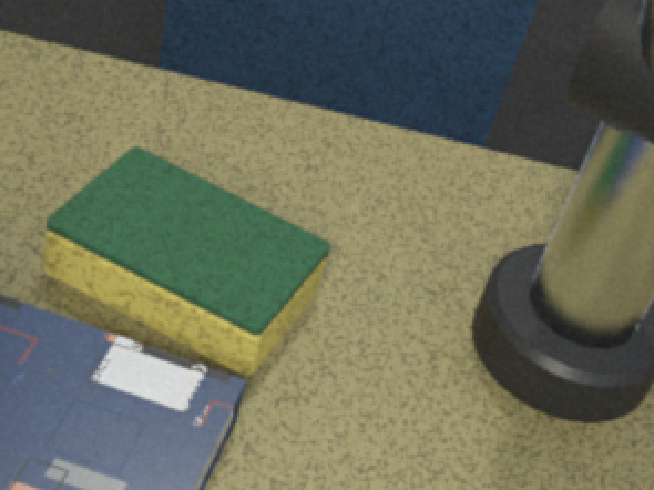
relative depth the spot at pixel 610,318 wrt the spot at pixel 635,1:
83 mm
closest to lens, the sponge located at 187,258 or the spot at pixel 457,222:
the sponge located at 187,258
the spot at pixel 213,36 camera depth:
1961 mm
the spot at pixel 570,151 z-depth:
2217 mm
depth of the spot at pixel 227,207:
574 mm
the spot at pixel 49,251 depth estimate:
554 mm
